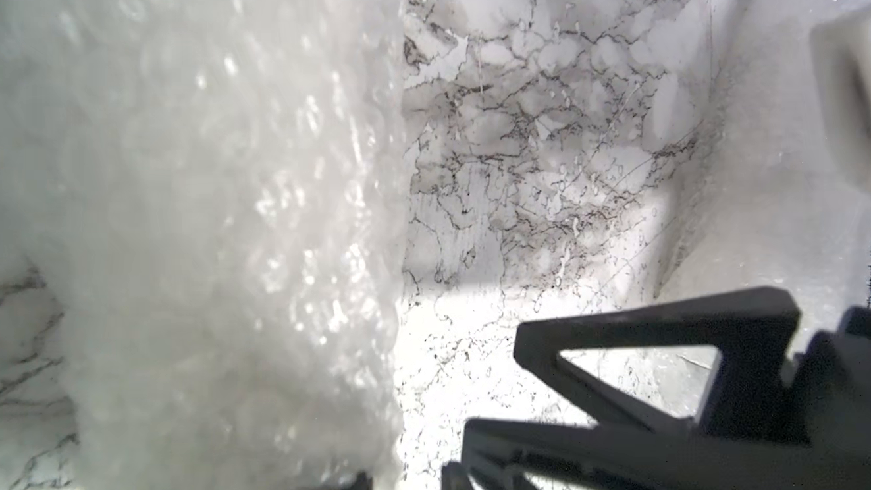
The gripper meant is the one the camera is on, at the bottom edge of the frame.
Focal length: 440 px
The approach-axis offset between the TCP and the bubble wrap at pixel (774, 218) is 7 inches.
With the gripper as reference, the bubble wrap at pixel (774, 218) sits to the right.
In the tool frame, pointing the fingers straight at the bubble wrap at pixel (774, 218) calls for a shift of 9 inches right and 1 inch down.
